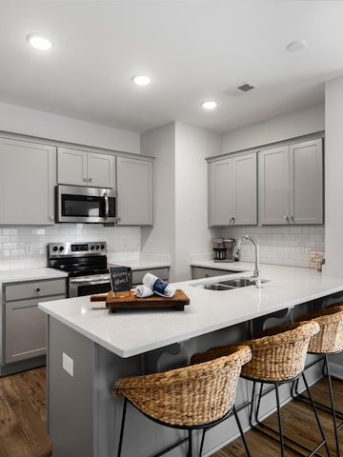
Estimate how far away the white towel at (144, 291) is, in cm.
185.1
